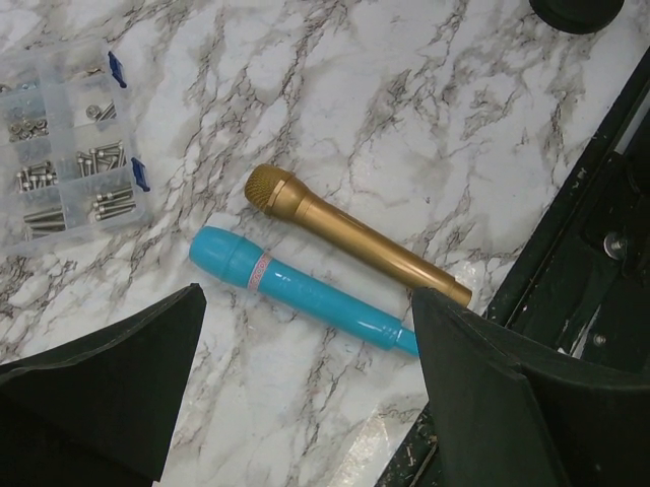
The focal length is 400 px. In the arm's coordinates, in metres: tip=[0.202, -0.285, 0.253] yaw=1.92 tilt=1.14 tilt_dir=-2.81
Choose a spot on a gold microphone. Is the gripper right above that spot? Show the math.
Gold microphone: pixel (274, 190)
Where the gripper would land: (312, 333)
Error right in the image: about -0.035 m
Error up in the image: about 0.123 m
Image right, in the arm's axes = (cos(yaw), sin(yaw)) = (cos(1.92), sin(1.92)) = (-0.342, 0.940)
Image up, in the arm's axes = (-sin(yaw), cos(yaw)) = (-0.940, -0.342)
Move = error right * image right + error up * image up = -0.035 * (-0.342, 0.940) + 0.123 * (-0.940, -0.342) = (-0.104, -0.075) m
New position = tip + move = (0.202, -0.285) + (-0.104, -0.075) = (0.098, -0.360) m
Length of the move = sqrt((-0.104)^2 + (-0.075)^2) = 0.128 m
Lined up (within 0.02 m)? 0.128 >= 0.02, so no
